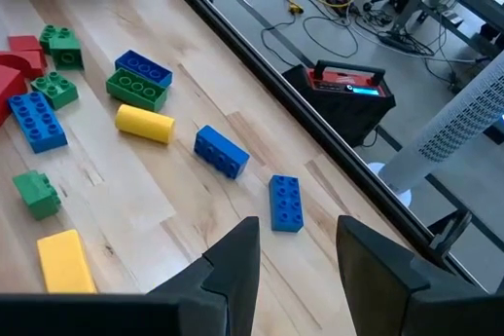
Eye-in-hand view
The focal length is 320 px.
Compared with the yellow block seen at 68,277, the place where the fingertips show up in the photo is higher.
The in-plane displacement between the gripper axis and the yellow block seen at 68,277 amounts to 6.5 inches left and 4.1 inches down.
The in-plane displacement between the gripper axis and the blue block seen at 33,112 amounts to 10.0 inches left and 0.2 inches up.
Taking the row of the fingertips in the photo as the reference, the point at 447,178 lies above it.
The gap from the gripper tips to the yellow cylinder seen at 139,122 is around 11.9 inches.
